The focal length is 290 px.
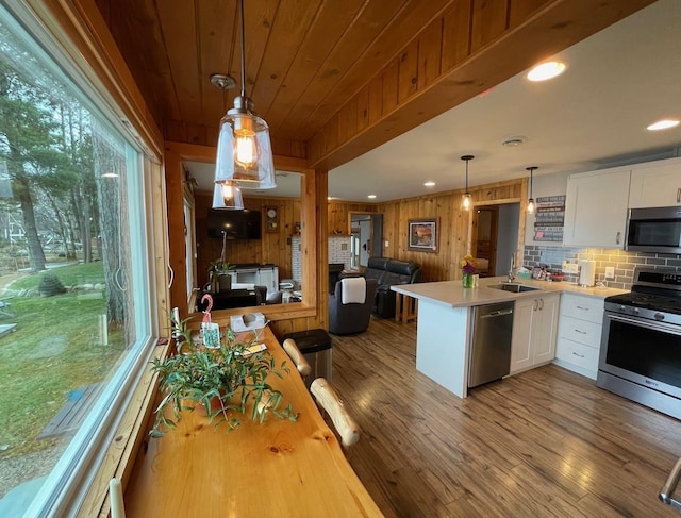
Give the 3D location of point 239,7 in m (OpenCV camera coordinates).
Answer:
(-0.36, -0.91, 1.07)

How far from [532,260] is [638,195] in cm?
148

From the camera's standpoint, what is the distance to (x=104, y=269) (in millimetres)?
1235

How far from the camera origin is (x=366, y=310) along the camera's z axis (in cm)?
447

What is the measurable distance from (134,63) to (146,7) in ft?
1.40

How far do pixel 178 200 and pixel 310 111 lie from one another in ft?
3.76

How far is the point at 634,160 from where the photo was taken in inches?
125

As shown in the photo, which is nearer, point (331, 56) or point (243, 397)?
point (243, 397)

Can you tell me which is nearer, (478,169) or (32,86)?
(32,86)

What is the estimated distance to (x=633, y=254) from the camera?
3221 millimetres

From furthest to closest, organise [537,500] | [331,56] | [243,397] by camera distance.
[537,500] → [331,56] → [243,397]

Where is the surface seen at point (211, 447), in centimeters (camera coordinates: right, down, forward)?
(-44, 65, 101)

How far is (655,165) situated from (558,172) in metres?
1.13

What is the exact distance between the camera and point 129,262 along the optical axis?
162 cm

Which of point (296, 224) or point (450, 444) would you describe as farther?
point (296, 224)

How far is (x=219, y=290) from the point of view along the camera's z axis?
3.30m

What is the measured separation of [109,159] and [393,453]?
7.92 ft

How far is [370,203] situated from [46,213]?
723 cm

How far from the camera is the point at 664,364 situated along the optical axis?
2.50 m

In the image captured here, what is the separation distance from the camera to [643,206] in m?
2.86

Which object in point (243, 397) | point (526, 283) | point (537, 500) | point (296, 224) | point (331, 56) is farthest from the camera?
point (296, 224)

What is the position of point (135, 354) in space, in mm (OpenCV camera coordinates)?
(-1074, 502, 1541)

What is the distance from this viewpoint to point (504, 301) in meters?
2.83
